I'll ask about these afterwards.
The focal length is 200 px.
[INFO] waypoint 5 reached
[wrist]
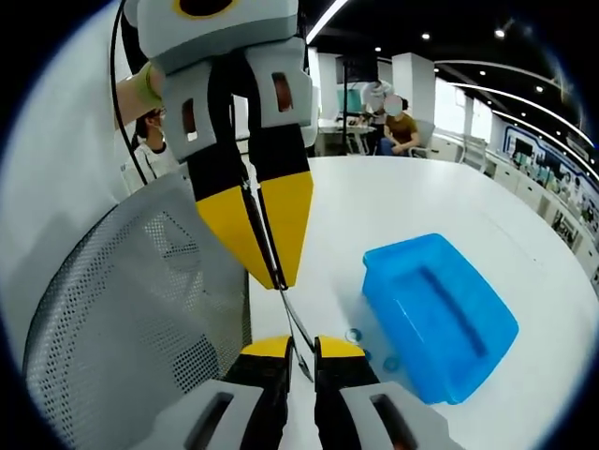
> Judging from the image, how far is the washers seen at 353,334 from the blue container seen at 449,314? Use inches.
4.7 inches
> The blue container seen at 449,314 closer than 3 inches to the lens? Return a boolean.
false
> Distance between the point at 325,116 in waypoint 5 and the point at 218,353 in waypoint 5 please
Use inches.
184.3 inches
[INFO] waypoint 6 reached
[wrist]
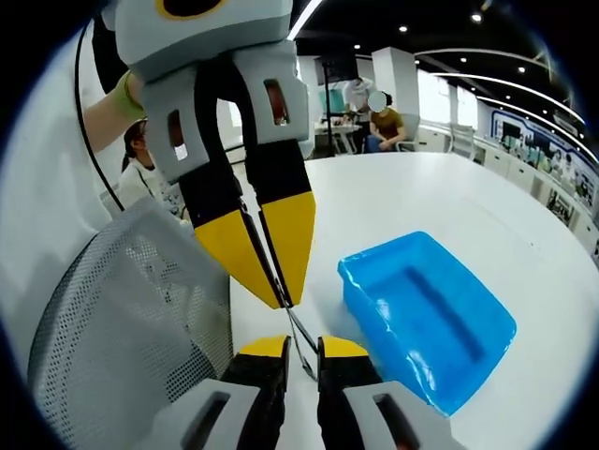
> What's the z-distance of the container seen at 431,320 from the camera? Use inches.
6.5 inches
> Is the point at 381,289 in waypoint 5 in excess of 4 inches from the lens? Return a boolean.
true
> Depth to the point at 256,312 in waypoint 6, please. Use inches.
8.2 inches
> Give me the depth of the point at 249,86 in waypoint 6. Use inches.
2.3 inches
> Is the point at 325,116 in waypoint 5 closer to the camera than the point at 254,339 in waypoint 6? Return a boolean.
false
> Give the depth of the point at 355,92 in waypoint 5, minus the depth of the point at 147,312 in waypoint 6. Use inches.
48.6 inches
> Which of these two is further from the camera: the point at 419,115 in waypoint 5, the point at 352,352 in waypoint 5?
the point at 419,115 in waypoint 5
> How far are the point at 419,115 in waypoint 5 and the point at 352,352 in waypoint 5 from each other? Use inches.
169.2 inches
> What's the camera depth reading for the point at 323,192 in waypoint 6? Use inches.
17.4 inches
